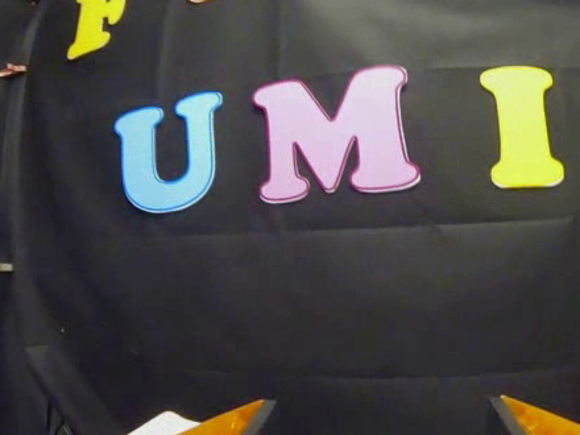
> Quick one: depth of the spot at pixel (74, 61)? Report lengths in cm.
117.6 cm
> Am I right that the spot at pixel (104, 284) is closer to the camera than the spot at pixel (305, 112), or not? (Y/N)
N
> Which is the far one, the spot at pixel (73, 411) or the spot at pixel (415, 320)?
the spot at pixel (73, 411)
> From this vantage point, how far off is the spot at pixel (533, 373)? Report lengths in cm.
75.1 cm
